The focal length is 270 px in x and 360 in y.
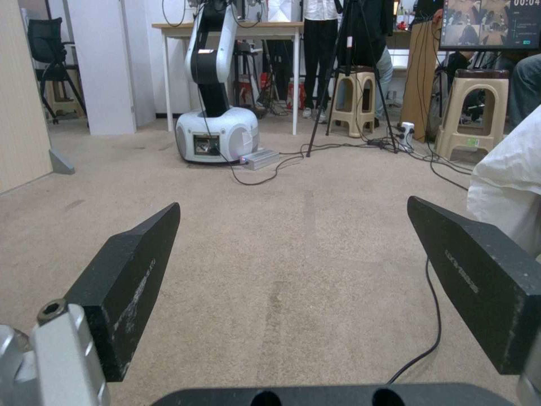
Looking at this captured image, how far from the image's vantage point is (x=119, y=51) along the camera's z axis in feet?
7.247

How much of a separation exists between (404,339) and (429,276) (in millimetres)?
266

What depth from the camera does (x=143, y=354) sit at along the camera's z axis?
24.90 inches

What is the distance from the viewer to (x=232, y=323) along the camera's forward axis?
0.714 m

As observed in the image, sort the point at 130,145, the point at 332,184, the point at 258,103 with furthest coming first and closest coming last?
the point at 258,103, the point at 130,145, the point at 332,184

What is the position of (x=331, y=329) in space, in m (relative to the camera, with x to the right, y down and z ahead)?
(0.153, 0.244, 0.703)

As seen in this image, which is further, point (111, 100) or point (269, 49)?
point (269, 49)

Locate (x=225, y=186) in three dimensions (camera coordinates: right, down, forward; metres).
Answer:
(-0.250, -0.066, 1.446)

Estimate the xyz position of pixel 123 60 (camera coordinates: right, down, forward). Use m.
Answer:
(-1.228, -0.882, 2.232)

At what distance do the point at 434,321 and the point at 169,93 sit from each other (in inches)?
94.27

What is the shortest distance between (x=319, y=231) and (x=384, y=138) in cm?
137.6

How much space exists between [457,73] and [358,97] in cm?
68.2

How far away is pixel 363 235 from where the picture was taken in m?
1.072

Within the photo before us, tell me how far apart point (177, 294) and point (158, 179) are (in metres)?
0.864

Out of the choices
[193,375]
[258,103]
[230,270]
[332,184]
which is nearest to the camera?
[193,375]

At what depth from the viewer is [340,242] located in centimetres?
102.8

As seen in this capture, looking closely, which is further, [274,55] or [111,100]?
[274,55]

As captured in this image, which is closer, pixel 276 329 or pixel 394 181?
pixel 276 329

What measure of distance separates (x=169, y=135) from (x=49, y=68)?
142.3 centimetres

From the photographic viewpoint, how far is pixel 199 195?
4.434ft

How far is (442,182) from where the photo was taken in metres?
1.500

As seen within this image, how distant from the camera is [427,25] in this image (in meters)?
2.089

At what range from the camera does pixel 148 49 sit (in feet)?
8.804
